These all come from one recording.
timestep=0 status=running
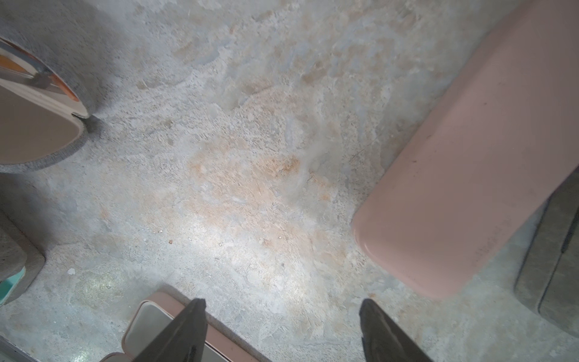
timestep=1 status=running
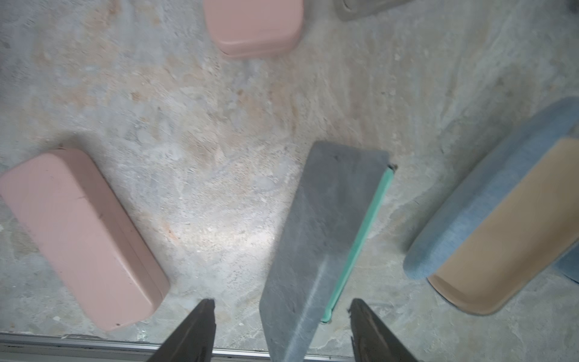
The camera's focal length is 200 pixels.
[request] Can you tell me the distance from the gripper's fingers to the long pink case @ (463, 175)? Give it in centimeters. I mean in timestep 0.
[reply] About 12.0 cm.
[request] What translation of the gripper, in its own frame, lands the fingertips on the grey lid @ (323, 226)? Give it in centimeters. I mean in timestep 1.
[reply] Right: 2.6 cm, up: 0.5 cm and forward: 5.0 cm.
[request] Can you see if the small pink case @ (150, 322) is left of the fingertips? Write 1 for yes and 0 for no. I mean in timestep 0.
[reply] 1
